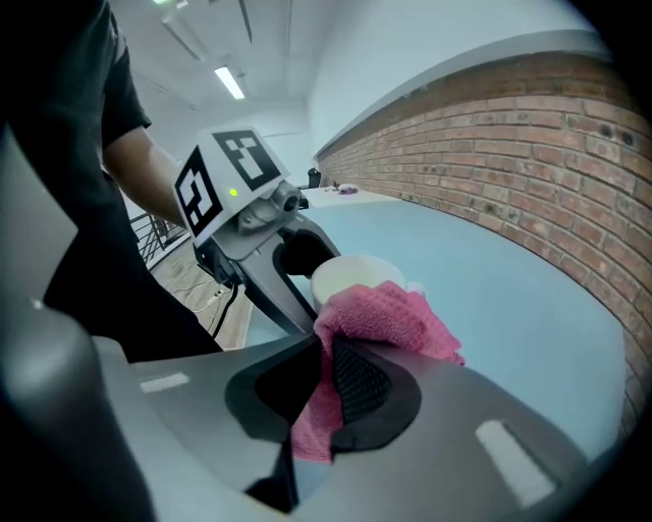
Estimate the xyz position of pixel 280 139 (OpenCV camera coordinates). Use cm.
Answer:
(-119.5, -292.4, 311.4)

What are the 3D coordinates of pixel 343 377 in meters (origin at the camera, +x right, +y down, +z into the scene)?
(0.009, 0.079, 0.088)

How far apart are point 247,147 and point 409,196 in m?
0.990

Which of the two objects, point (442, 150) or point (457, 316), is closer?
point (457, 316)

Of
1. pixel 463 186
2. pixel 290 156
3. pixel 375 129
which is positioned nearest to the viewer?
pixel 463 186

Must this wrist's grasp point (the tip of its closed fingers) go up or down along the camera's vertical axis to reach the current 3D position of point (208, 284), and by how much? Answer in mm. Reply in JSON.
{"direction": "down", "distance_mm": 235}

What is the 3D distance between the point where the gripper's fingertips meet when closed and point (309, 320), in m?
0.012

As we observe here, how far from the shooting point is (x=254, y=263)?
0.104 meters

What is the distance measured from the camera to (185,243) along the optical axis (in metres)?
2.829

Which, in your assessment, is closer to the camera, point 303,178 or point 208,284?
point 208,284

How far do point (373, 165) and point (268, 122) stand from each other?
11.706 feet

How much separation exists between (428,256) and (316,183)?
3152 mm

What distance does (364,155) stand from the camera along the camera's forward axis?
1.276 metres

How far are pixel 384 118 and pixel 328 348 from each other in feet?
4.465

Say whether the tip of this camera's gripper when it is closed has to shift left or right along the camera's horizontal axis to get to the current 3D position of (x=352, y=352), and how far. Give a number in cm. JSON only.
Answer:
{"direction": "right", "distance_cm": 2.0}

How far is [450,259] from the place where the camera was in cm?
29.5

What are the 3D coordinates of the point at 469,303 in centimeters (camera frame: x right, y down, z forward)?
(21.6, 6.8, 18.7)

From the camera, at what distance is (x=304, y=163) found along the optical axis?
3436mm

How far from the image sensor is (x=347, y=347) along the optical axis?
0.086 meters

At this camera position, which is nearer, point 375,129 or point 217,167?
point 217,167

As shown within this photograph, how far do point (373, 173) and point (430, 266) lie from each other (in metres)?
1.207

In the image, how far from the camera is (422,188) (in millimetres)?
739

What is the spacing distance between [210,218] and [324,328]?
106 millimetres

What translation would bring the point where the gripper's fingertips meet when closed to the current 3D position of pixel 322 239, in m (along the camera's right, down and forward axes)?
(-0.002, -0.077, 0.072)

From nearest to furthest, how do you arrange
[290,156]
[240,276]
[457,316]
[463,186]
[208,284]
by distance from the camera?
1. [240,276]
2. [457,316]
3. [463,186]
4. [208,284]
5. [290,156]

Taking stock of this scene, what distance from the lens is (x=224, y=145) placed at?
78 millimetres

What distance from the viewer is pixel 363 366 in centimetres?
7.1
